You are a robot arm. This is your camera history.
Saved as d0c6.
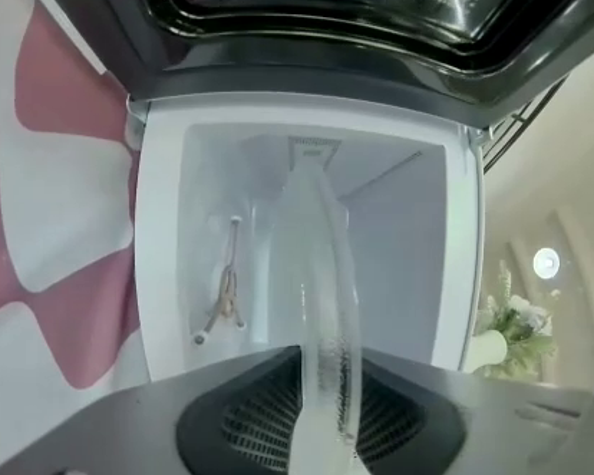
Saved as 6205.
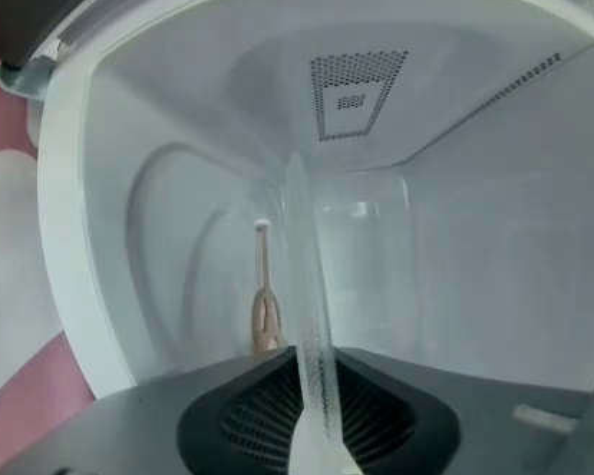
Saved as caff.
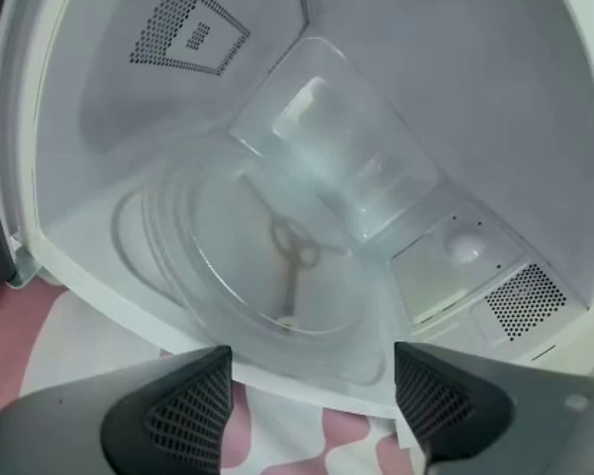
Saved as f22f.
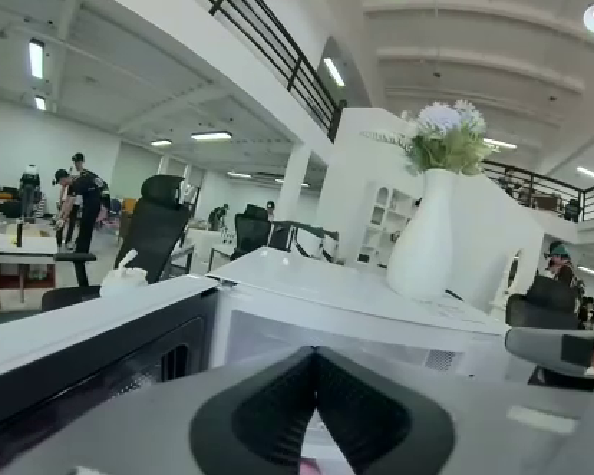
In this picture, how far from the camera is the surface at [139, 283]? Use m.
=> About 0.367 meters.
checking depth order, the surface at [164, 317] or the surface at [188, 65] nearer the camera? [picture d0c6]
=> Closer: the surface at [188, 65]
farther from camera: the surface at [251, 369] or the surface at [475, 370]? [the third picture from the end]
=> Looks like the surface at [475, 370].
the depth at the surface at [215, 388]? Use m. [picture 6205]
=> 0.068 meters or so.
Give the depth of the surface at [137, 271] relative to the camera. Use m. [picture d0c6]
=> About 0.125 meters.
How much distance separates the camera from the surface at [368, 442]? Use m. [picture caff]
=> It's roughly 0.157 meters from the lens.
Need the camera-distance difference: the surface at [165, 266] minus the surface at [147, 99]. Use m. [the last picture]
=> I'd say -1.576 meters.
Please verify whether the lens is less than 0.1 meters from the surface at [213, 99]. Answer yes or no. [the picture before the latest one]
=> no
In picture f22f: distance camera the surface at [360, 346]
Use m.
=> I'd estimate 0.206 meters.
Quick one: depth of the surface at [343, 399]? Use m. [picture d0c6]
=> 0.083 meters, roughly.
